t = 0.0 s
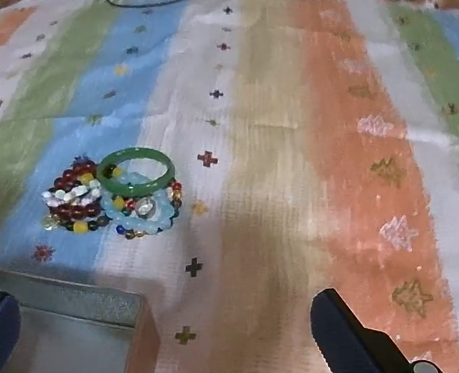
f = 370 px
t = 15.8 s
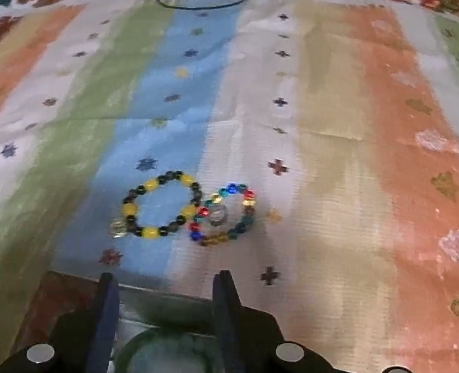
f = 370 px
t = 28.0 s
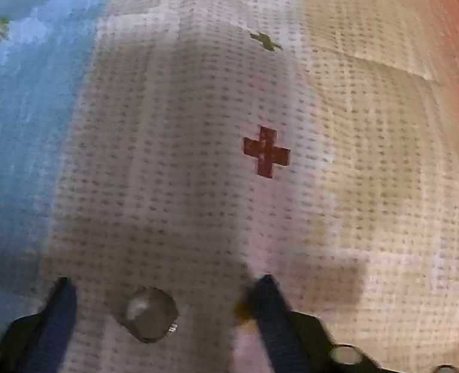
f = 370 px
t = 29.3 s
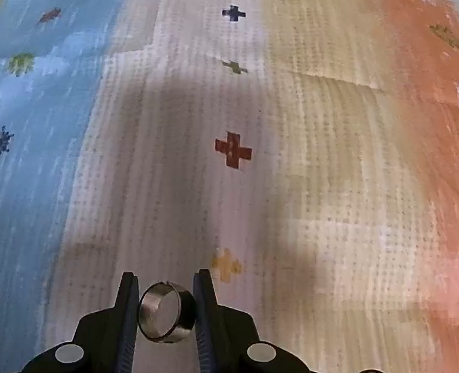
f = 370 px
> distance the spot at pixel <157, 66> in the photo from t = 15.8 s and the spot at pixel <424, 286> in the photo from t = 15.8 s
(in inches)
17.2
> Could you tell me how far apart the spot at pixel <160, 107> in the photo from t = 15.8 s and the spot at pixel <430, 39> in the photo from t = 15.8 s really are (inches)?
19.1
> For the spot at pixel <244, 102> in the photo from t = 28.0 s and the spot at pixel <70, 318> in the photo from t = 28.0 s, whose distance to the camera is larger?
spot at pixel <244, 102> in the photo from t = 28.0 s
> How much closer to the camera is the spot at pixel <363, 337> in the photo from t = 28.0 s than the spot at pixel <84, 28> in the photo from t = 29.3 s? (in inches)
3.8
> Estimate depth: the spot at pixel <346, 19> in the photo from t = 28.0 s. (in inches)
6.8
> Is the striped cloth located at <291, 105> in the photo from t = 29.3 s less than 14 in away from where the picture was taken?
yes
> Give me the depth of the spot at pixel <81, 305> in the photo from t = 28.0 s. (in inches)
4.7
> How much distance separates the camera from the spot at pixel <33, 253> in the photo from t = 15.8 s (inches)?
12.2
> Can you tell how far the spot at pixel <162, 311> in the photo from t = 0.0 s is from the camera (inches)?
10.5
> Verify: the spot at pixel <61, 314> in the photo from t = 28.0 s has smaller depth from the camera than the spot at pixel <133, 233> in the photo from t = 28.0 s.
yes
